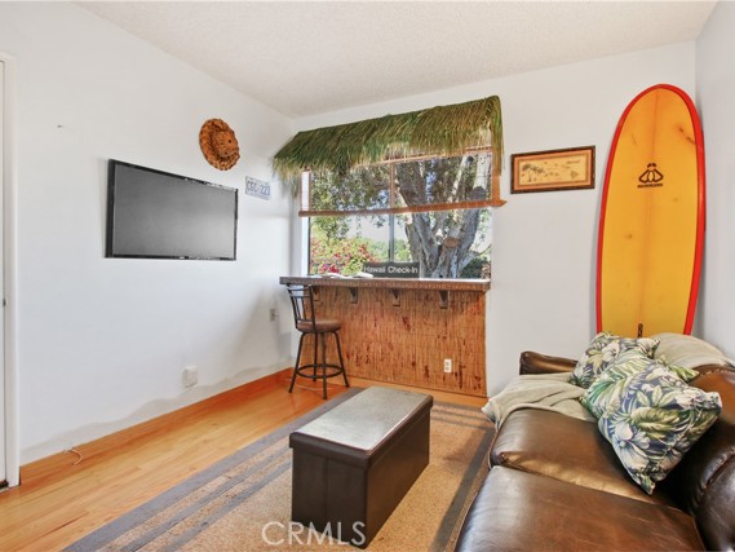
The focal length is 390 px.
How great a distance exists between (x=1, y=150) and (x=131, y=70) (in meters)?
0.99

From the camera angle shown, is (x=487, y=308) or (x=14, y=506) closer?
(x=14, y=506)

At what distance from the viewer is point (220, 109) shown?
10.8 feet

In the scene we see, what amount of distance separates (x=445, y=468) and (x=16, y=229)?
2.65 m

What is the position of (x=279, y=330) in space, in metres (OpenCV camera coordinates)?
(-0.90, 0.56, 4.00)

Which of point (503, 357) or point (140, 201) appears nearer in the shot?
point (140, 201)

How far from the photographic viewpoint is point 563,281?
2.99 m

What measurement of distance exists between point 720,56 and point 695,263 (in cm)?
121

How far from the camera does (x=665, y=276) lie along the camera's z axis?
101 inches

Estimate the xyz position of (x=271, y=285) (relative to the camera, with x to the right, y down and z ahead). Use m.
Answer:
(-0.96, 0.09, 3.91)

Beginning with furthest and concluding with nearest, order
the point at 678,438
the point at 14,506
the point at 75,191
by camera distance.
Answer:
the point at 75,191
the point at 14,506
the point at 678,438

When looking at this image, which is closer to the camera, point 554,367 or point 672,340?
point 672,340

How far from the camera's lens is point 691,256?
249cm

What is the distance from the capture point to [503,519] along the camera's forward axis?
110 cm

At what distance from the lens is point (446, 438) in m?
2.57

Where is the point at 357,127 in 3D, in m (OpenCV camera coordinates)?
(-0.09, -1.40, 3.66)

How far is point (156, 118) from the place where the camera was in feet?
9.15

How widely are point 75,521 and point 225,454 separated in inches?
30.3

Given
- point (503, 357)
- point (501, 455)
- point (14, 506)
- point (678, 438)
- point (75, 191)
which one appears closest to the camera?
point (678, 438)

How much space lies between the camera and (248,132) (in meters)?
3.61

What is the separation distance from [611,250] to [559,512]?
7.22 ft

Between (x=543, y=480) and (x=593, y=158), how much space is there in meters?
2.48

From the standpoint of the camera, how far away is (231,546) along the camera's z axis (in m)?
1.59
